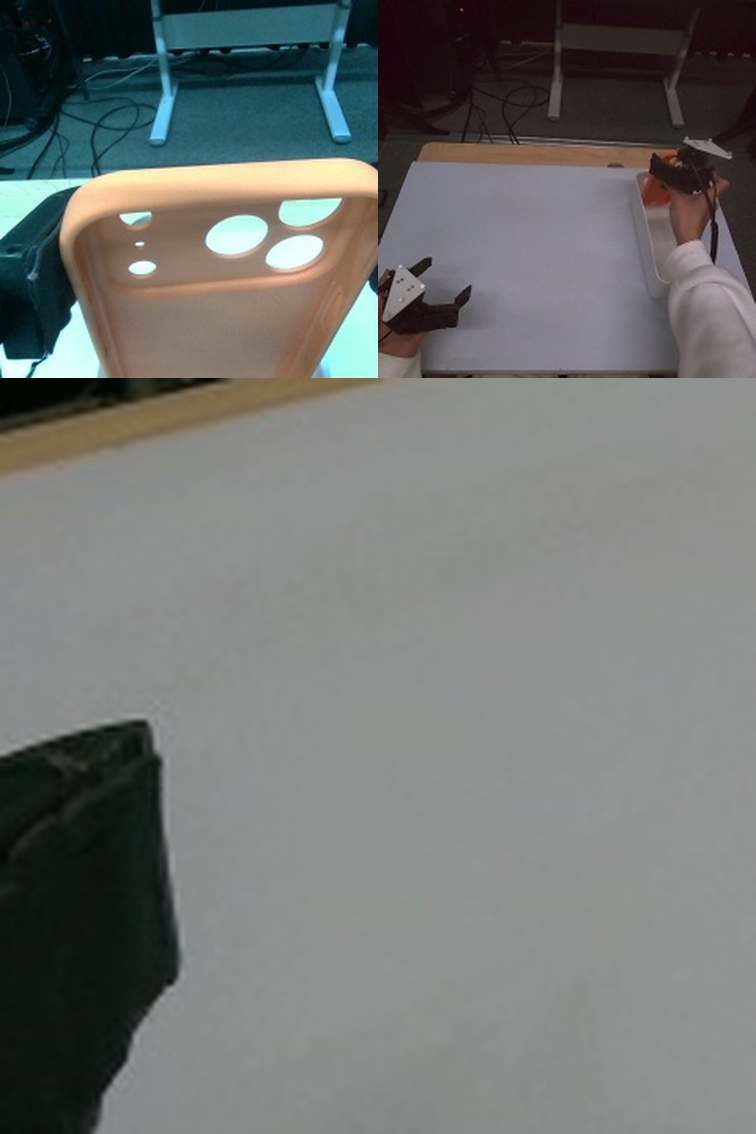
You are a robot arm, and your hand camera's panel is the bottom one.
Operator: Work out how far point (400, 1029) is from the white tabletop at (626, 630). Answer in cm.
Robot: 13.0 cm
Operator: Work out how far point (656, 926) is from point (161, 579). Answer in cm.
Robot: 19.4 cm
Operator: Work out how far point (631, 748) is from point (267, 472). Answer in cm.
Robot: 19.5 cm
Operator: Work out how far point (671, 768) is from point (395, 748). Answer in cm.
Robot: 6.4 cm
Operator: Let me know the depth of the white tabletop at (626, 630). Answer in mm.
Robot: 281 mm
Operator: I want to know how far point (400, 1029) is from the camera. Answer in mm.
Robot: 197 mm
